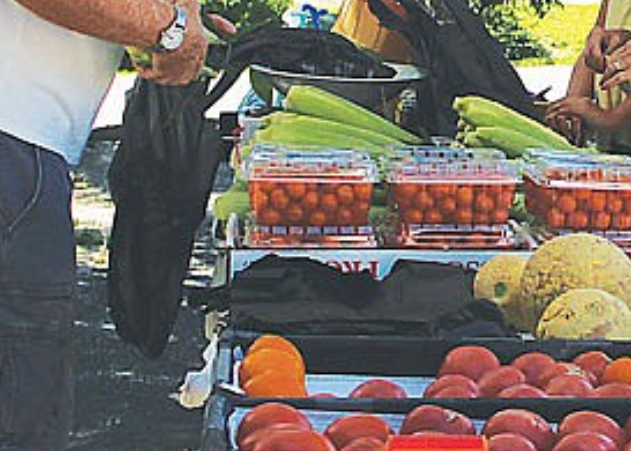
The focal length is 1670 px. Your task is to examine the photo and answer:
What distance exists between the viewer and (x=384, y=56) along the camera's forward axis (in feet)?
18.2

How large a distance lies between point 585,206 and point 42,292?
1.30m

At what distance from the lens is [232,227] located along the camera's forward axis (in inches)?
151

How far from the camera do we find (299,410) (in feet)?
7.64

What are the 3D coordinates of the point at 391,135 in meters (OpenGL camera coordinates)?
(0.20, 0.24, -4.37)

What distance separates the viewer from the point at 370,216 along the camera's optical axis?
384 cm

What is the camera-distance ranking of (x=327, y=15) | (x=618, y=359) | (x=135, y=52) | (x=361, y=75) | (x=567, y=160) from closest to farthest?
(x=618, y=359) → (x=135, y=52) → (x=567, y=160) → (x=361, y=75) → (x=327, y=15)

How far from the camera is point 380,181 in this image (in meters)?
3.82

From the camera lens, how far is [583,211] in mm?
3682

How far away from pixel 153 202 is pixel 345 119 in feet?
3.55

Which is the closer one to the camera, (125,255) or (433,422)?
(433,422)

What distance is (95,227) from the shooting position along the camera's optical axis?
9.48 meters

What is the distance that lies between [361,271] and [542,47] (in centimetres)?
1467

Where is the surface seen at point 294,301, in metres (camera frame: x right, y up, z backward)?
(-0.04, -0.13, -2.96)

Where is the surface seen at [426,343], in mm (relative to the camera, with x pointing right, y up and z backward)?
(179, -190, -2693)

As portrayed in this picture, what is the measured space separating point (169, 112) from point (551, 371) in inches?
48.6

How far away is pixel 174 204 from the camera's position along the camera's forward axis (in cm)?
343

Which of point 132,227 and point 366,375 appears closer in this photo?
point 366,375

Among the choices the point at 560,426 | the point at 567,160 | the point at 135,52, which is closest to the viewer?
the point at 560,426

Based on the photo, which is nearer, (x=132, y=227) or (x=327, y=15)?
(x=132, y=227)

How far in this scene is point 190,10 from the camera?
3075 millimetres

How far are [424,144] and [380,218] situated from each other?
1.93ft

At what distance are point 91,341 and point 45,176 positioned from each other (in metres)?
4.22
